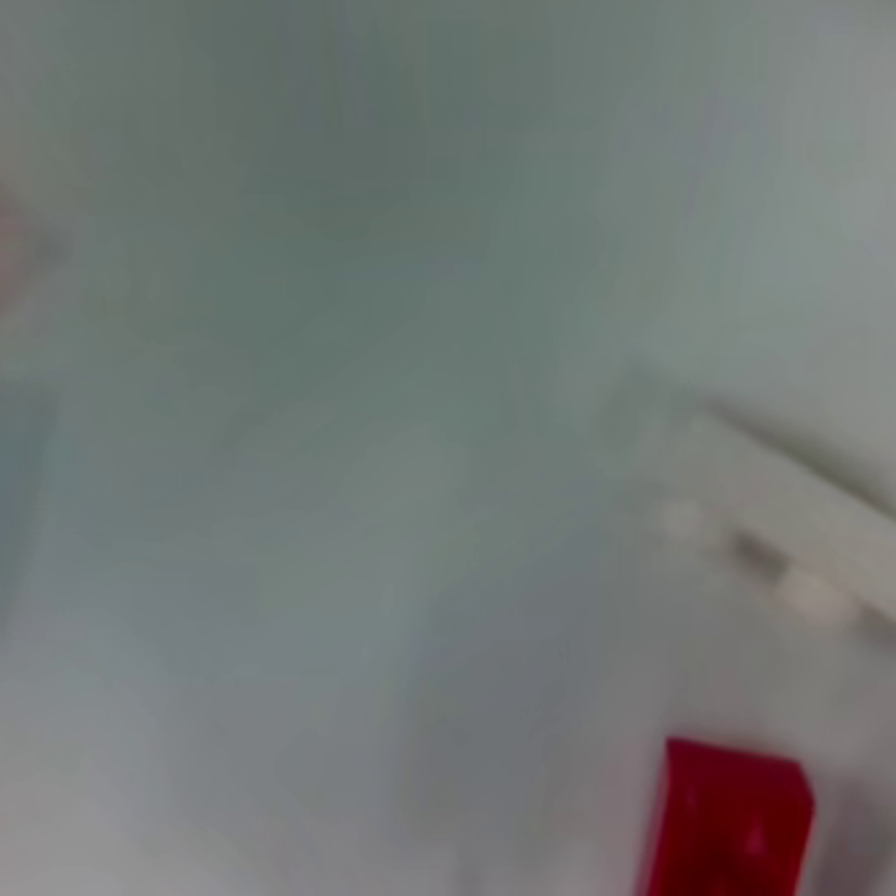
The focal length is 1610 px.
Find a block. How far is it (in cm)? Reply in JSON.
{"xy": [729, 820], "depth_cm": 18.1}
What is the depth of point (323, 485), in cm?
19.7
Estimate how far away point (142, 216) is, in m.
0.204
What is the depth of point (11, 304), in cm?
20.4
